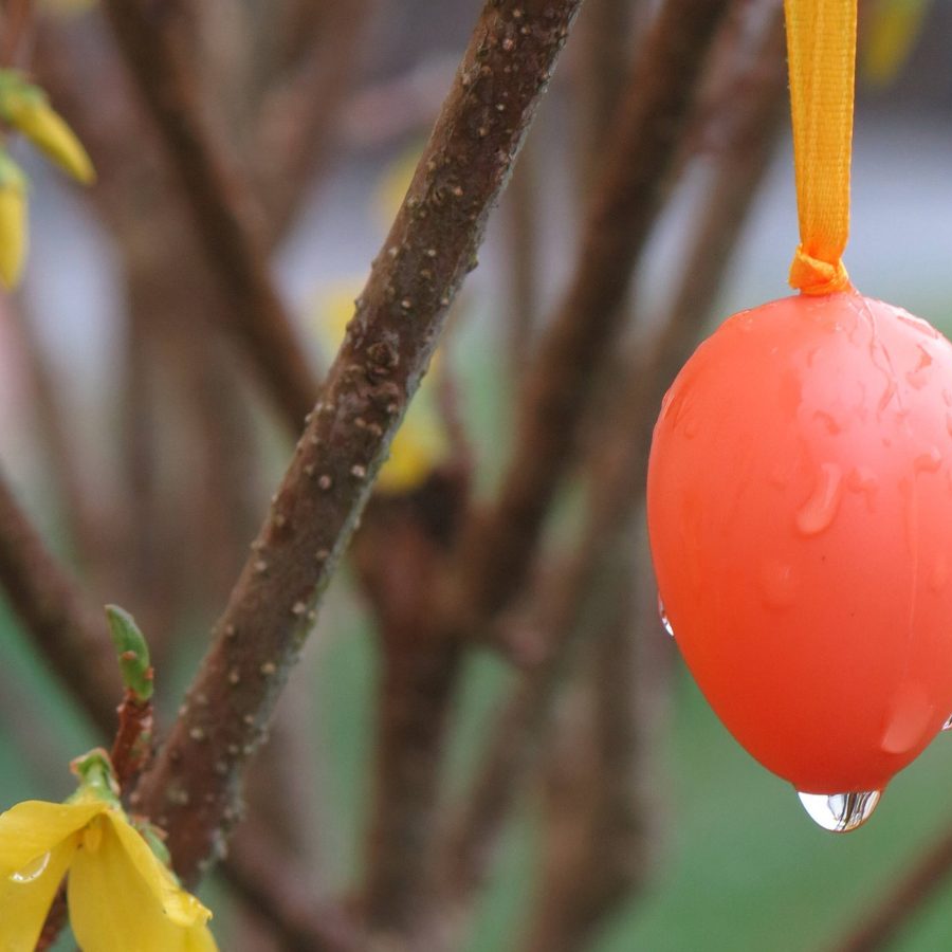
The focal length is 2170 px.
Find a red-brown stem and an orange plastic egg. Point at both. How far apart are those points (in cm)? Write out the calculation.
Red-brown stem: pixel (132, 737), depth ≈ 18.5 cm
Orange plastic egg: pixel (830, 535), depth ≈ 17.8 cm
Offset across the image ≈ 6.1 cm
Depth offset = 18.5 - 17.8 = 0.7 cm
Straight-line distance = sqrt(offset across the image^2 + depth offset^2) = sqrt(6.1^2 + 0.7^2) = 6.1 cm
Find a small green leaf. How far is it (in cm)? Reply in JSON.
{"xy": [131, 653], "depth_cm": 17.3}
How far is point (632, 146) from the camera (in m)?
0.26
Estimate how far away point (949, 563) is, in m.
0.18
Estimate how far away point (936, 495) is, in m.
0.18
